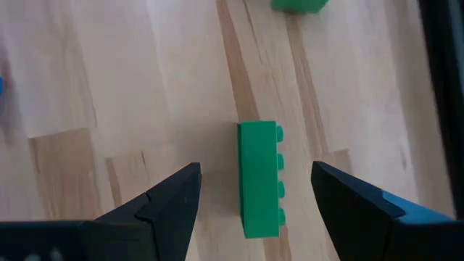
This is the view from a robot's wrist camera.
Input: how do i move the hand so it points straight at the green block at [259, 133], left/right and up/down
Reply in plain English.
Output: To point right at the green block at [259, 133], I need to shift 0.2 cm right and 0.9 cm up.
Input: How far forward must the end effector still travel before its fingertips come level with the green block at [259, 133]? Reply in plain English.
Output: To be level with the green block at [259, 133], the gripper must still advance 2.4 cm.
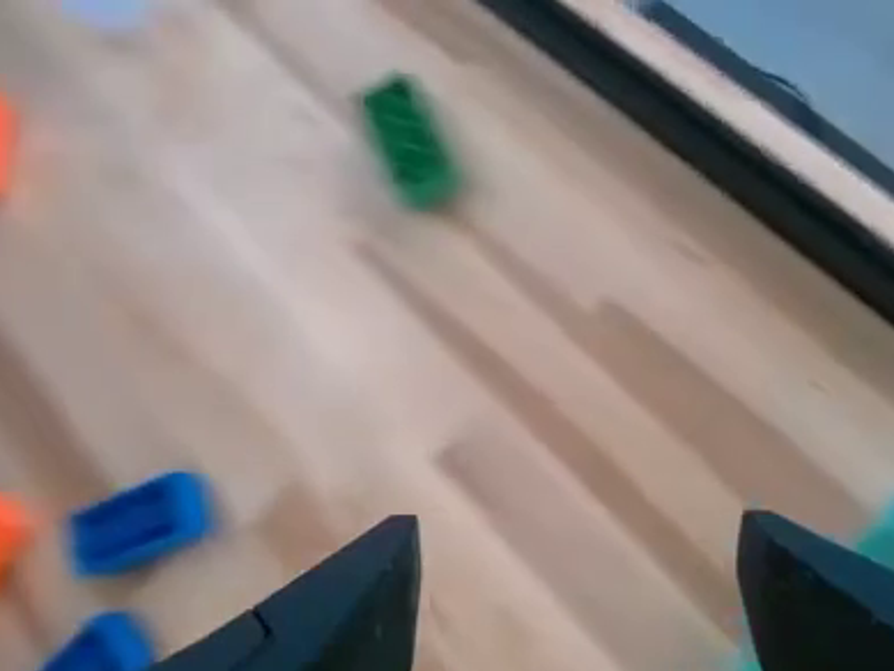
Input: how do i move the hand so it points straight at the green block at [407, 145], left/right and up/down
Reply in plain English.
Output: To point right at the green block at [407, 145], I need to shift 6.6 cm left and 5.1 cm up.
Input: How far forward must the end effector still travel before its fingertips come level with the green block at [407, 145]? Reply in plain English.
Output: To be level with the green block at [407, 145], the gripper must still advance 29.7 cm.
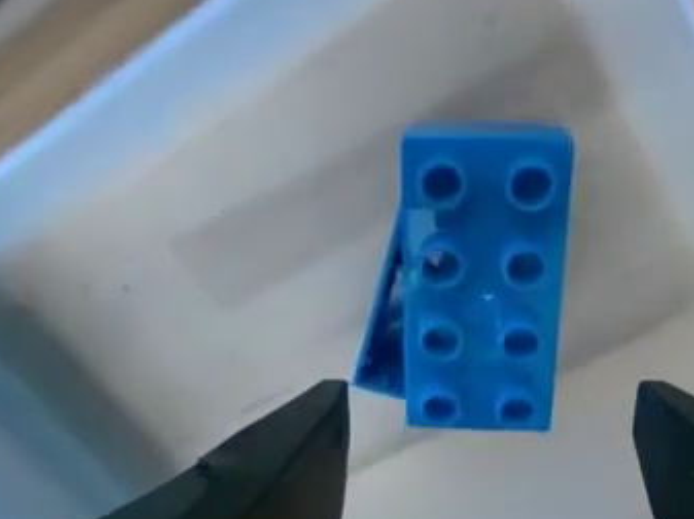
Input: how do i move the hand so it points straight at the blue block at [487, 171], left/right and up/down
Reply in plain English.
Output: To point right at the blue block at [487, 171], I need to shift 0.2 cm left and 3.5 cm up.
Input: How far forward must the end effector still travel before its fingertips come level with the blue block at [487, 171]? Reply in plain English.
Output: To be level with the blue block at [487, 171], the gripper must still advance 2.5 cm.
